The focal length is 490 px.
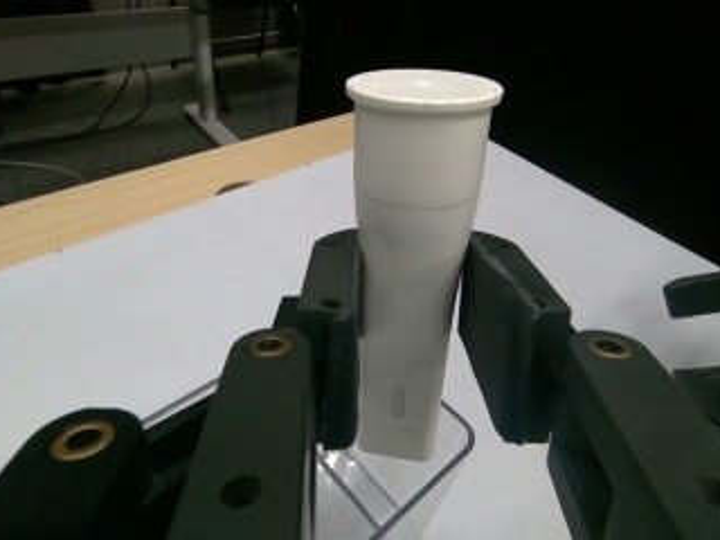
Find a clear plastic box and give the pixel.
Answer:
[397,478]

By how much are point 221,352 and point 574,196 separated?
348 mm

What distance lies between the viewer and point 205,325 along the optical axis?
0.948 ft

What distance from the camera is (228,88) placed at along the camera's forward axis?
2009 mm

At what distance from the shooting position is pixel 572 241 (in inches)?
15.55

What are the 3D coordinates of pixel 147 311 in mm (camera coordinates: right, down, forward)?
(-125, 24, 291)

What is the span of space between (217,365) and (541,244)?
10.38 inches

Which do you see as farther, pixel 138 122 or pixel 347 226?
pixel 138 122

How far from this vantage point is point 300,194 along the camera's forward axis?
397 mm

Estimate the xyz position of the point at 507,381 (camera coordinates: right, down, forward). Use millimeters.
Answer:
(25, 19, 83)

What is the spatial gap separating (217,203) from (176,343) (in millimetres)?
134

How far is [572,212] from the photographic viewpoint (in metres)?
0.43

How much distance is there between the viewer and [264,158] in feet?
1.54

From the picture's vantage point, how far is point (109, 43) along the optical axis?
142.4 centimetres

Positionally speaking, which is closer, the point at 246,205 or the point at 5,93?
the point at 246,205

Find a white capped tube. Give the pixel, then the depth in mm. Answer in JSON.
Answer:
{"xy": [419, 226], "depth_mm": 94}

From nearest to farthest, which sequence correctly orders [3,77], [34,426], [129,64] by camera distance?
[34,426] < [3,77] < [129,64]

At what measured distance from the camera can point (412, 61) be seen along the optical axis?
1.06 meters

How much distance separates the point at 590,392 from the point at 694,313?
0.902 ft
